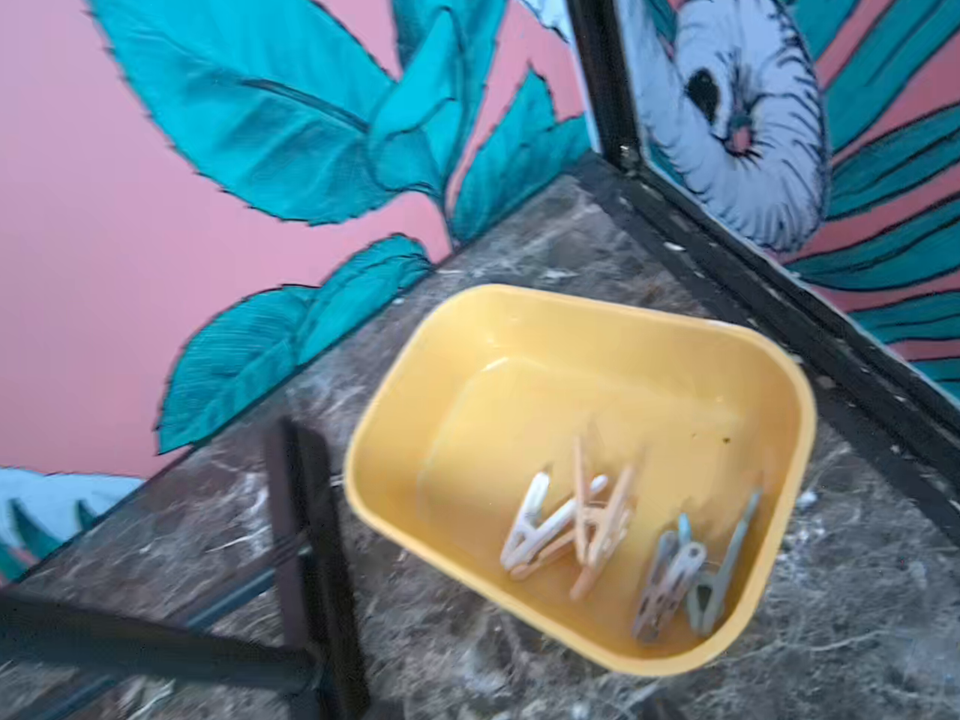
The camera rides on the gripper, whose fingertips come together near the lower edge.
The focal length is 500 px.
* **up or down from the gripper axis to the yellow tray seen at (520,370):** Down.
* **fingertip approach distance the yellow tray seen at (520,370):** 11.2 inches.
